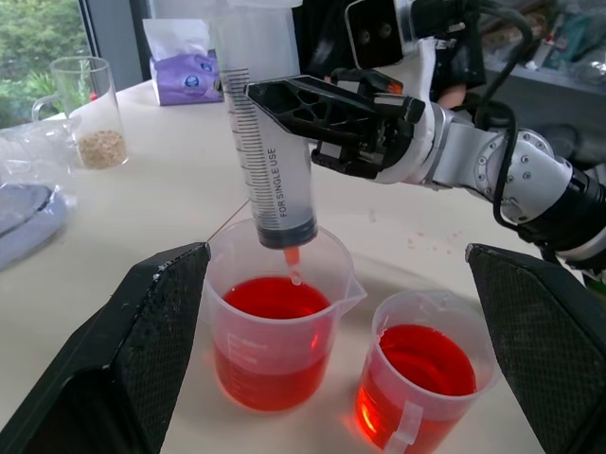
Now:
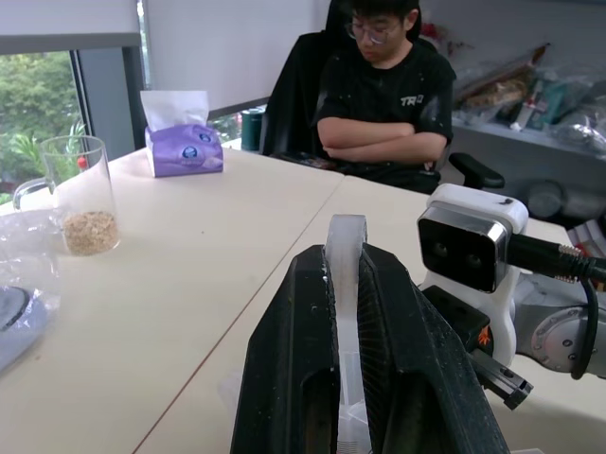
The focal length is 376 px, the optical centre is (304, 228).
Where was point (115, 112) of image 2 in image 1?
[123, 47]
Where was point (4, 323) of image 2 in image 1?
[34, 209]
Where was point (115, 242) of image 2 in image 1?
[123, 158]
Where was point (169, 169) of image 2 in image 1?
[173, 98]
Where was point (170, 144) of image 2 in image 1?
[173, 73]
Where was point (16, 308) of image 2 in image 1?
[42, 199]
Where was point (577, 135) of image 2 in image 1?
[594, 73]
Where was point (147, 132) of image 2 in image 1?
[151, 63]
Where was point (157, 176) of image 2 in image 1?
[162, 104]
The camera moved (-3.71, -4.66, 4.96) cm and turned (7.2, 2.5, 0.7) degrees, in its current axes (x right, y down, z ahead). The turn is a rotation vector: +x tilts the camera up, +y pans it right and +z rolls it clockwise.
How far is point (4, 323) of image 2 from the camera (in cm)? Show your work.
In image 1: (34, 209)
Lens distortion: too large to triangulate
Estimated depth ≈ 28.3 cm
